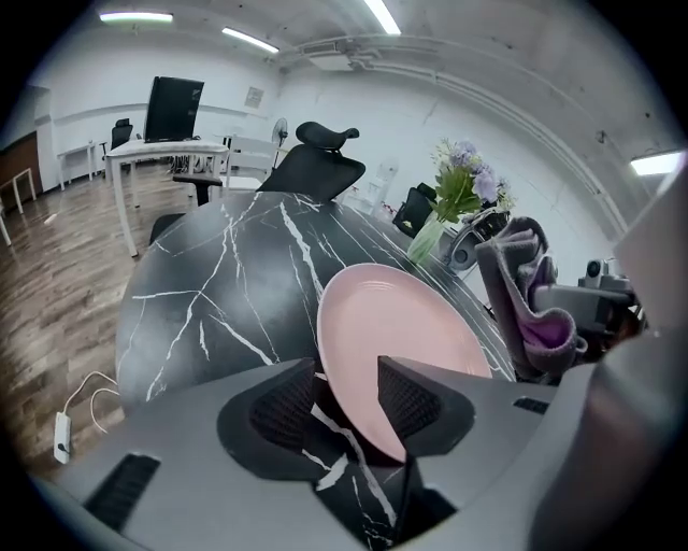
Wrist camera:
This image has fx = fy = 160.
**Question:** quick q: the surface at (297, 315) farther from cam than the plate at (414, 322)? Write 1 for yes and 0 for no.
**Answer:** 0

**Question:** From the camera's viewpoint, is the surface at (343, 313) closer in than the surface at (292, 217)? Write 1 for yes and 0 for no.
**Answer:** 1

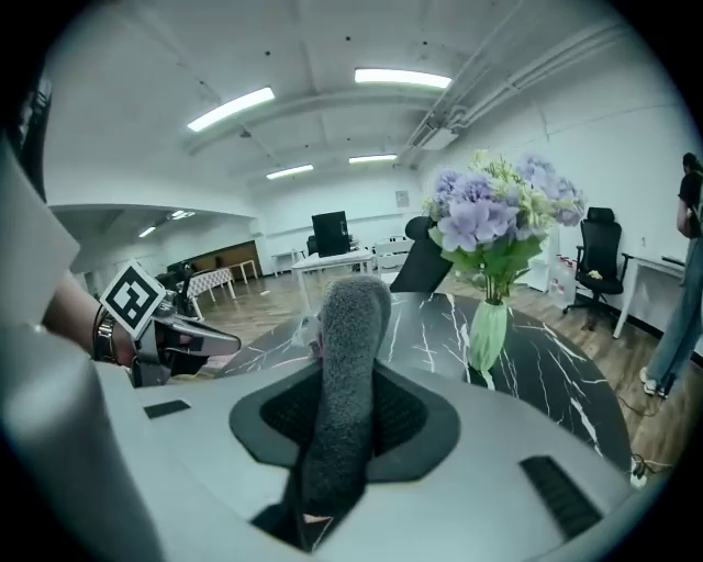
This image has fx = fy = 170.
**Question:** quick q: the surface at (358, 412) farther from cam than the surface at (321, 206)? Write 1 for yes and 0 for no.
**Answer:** 0

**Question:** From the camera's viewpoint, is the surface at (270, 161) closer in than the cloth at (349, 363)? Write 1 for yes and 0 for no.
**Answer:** 0

